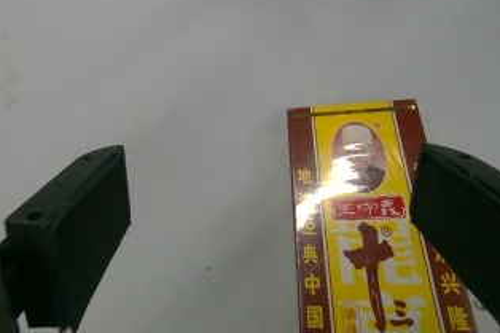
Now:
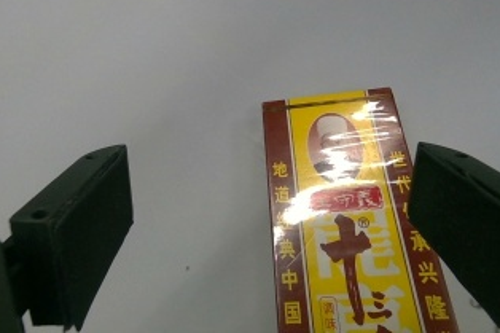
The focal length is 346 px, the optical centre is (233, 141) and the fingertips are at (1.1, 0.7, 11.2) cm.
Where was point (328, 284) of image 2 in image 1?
[351, 290]
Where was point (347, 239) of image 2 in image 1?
[370, 247]
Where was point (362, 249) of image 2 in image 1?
[384, 257]
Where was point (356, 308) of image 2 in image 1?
[378, 315]
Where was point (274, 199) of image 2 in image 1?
[298, 205]
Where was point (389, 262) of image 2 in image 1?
[411, 271]
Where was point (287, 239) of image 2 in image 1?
[310, 244]
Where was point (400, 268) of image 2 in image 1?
[422, 278]
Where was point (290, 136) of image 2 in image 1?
[315, 143]
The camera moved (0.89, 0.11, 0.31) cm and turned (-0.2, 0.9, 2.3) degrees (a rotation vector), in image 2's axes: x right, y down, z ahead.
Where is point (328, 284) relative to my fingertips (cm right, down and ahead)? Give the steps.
In image 1: (351, 290)
Lens distortion: small
With the camera's turn undone = (351, 290) rotated by (0.2, -0.9, -2.3) degrees = (351, 283)
Shift in x = 351 - 328 = 23 px
Pixels from centre = 351 - 233 = 118 px
Depth = (focal length * move right - pixels from centre * move ahead) / shift = (346 * 0.89 - 118 * 0.31) / 23 = (307.94 - 36.58) / 23 = 271.36 / 23 = 11.8 cm
Right of the camera = (x - centre x) * depth / focal length = (328 - 233) * 11.8 / 346 = 3.2 cm
Down from the camera = (y - centre y) * depth / focal length = (284 - 141) * 11.8 / 346 = 4.9 cm
Offset = (right, down, depth) - fingertips = (3.2, 4.9, 11.8) - (1.1, 0.7, 11.2) = (2.1, 4.2, 0.6) cm
Between the fingers? no
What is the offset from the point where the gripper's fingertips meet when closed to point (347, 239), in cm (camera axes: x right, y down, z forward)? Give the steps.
In image 1: (370, 247)
Lens distortion: small
With the camera's turn undone = (370, 247) rotated by (0.2, -0.9, -2.3) degrees = (368, 240)
Shift in x = 368 - 347 = 21 px
Pixels from centre = 368 - 233 = 135 px
Depth = (focal length * move right - pixels from centre * move ahead) / shift = (346 * 0.89 - 135 * 0.31) / 21 = (307.94 - 41.85) / 21 = 266.09 / 21 = 12.7 cm
Right of the camera = (x - centre x) * depth / focal length = (347 - 233) * 12.7 / 346 = 4.2 cm
Down from the camera = (y - centre y) * depth / focal length = (239 - 141) * 12.7 / 346 = 3.6 cm
Offset = (right, down, depth) - fingertips = (4.2, 3.6, 12.7) - (1.1, 0.7, 11.2) = (3.1, 2.9, 1.5) cm
Between the fingers? no
